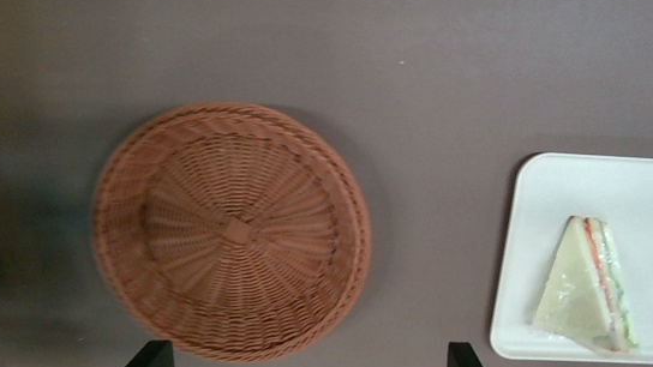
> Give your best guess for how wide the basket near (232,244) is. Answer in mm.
288 mm
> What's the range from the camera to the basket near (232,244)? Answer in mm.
528 mm
